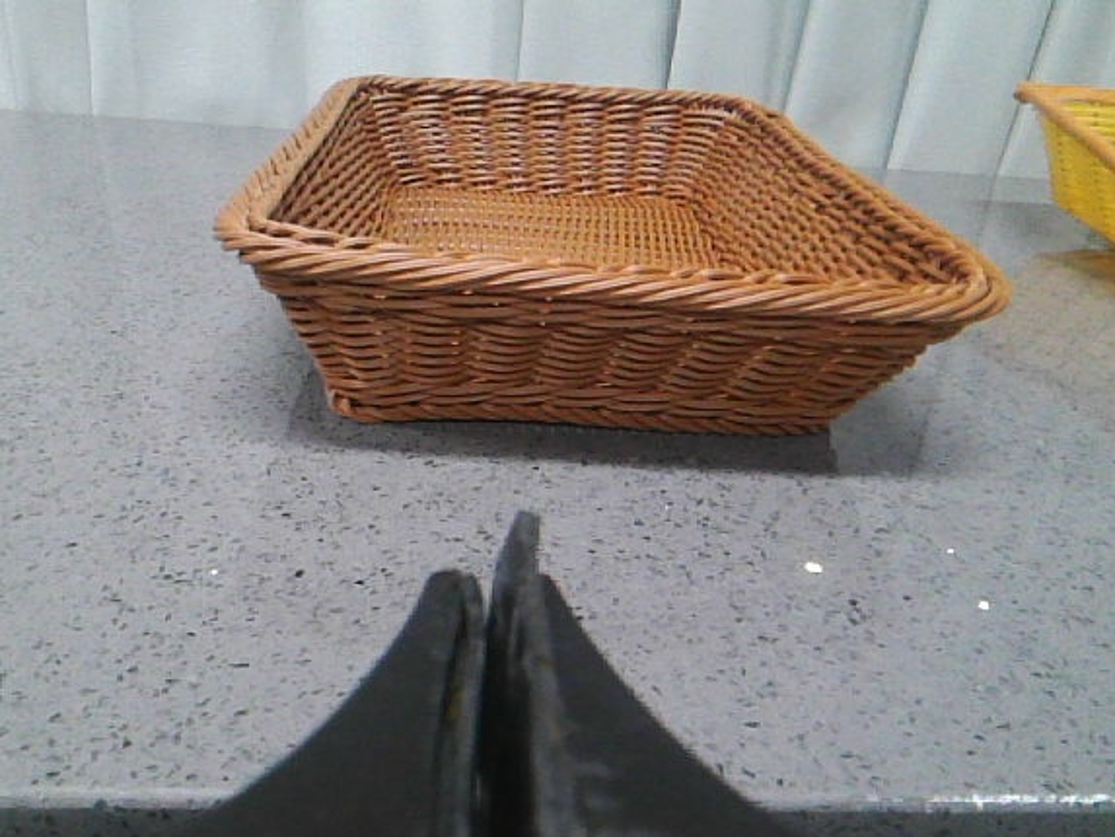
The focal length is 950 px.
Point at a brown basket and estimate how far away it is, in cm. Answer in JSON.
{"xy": [602, 320], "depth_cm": 27.2}
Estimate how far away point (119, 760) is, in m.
0.186
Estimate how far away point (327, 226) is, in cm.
38.3
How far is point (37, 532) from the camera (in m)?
0.250
